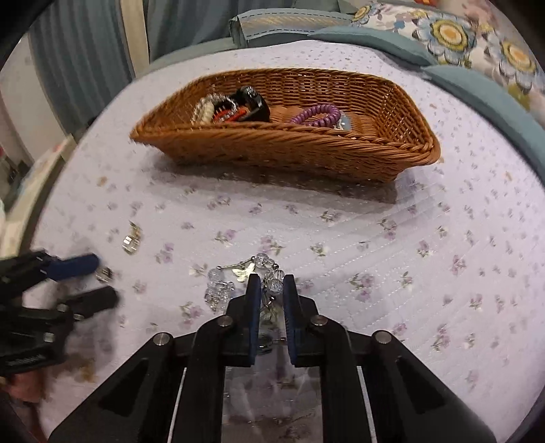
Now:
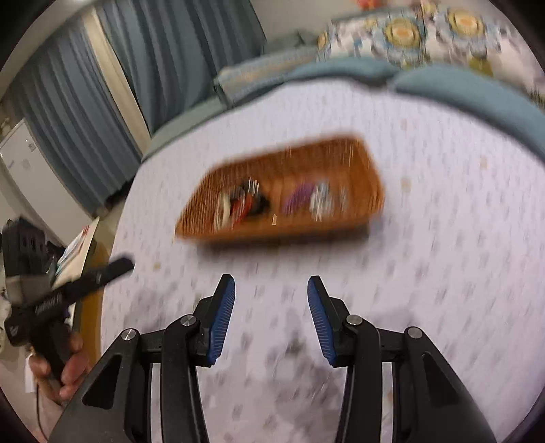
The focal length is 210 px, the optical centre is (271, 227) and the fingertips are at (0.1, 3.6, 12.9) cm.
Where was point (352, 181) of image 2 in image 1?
[380, 126]
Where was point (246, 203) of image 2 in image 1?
[237, 110]
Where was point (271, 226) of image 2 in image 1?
[268, 132]
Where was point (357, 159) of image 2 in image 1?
[397, 98]
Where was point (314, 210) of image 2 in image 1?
[331, 130]
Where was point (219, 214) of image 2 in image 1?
[197, 117]
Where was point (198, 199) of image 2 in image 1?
[173, 103]
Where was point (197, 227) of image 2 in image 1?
[163, 128]
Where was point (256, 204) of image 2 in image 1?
[252, 111]
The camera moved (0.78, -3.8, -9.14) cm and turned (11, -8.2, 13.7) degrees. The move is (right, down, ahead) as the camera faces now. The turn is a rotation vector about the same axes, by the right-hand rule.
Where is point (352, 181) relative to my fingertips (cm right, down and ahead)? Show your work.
In image 1: (380, 126)
Lens distortion: too large to triangulate
Depth: about 30.0 cm
Right of the camera: about 12.3 cm
Down from the camera: about -7.1 cm
From the fingertips = (right, down, depth) - fingertips = (12.3, -7.1, 30.0) - (0.1, 3.6, 12.9) = (12.2, -10.7, 17.1) cm
Between the fingers? no
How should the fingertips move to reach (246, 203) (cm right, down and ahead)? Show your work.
In image 1: (237, 110)
Lens distortion: too large to triangulate
Depth: about 30.4 cm
Right of the camera = (x - centre x) * depth / focal length = (246 - 271) * 30.4 / 210 = -3.6 cm
Down from the camera = (y - centre y) * depth / focal length = (203 - 227) * 30.4 / 210 = -3.5 cm
From the fingertips = (right, down, depth) - fingertips = (-3.6, -3.5, 30.4) - (0.1, 3.6, 12.9) = (-3.7, -7.1, 17.5) cm
Between the fingers? no
